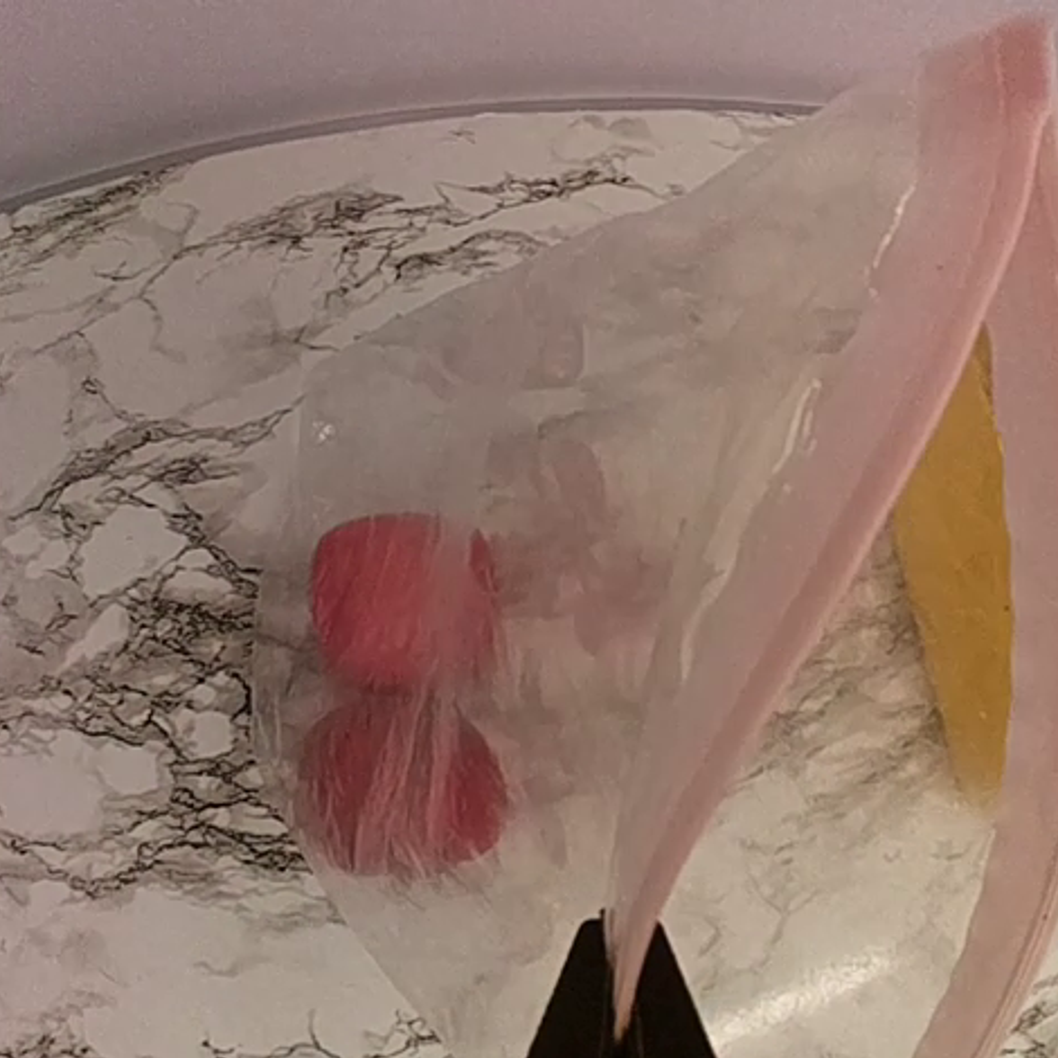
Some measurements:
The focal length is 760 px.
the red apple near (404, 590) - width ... 7.9 cm
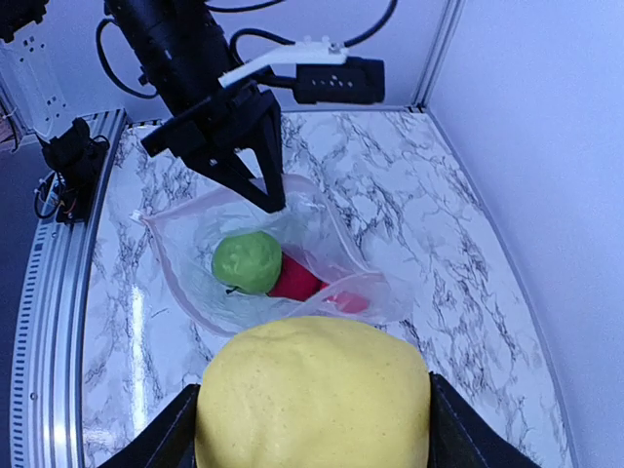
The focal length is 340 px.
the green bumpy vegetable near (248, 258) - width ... 7.3 cm
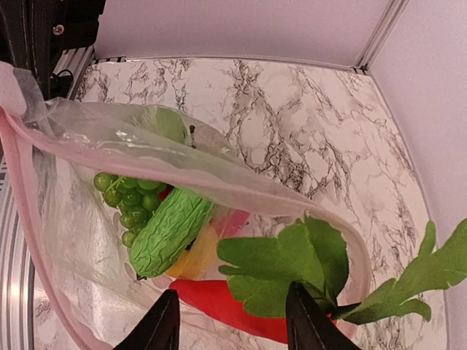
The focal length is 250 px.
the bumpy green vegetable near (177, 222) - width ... 3.8 cm
